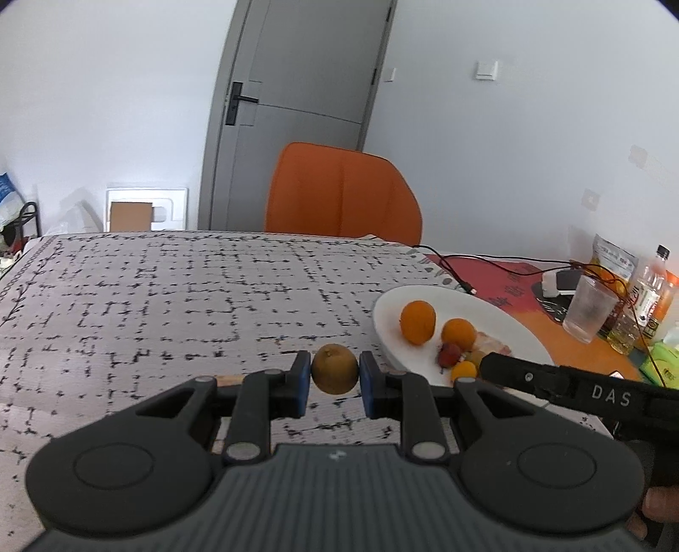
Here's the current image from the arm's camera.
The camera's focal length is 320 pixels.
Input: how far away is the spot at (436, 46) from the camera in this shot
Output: 1.089 meters
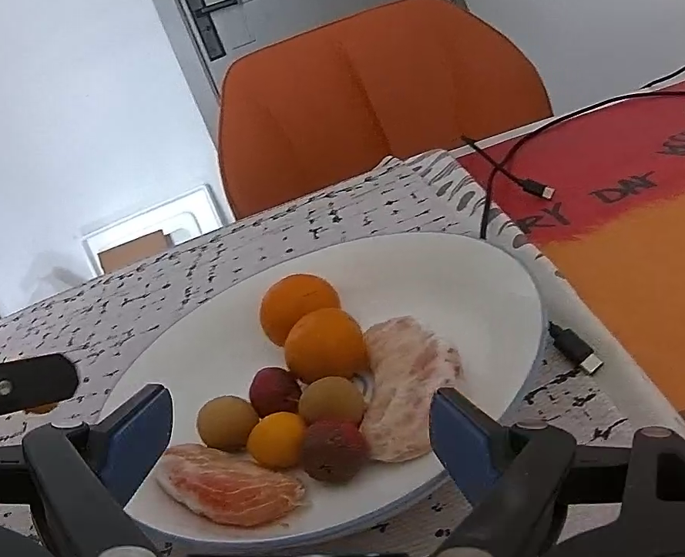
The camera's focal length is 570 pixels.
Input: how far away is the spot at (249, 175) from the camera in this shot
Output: 0.729 meters
